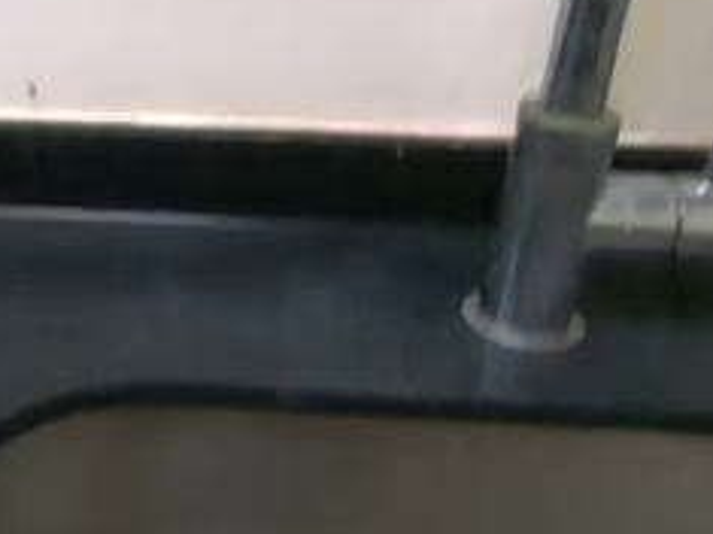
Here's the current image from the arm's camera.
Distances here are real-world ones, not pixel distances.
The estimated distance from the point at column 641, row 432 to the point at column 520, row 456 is 2 in.
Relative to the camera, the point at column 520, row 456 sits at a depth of 15 in.
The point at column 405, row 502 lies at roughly 15 in from the camera.
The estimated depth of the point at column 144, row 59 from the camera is 18 in.
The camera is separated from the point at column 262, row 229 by 20 in.
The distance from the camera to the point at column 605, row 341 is 17 in.
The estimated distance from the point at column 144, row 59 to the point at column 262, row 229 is 4 in.
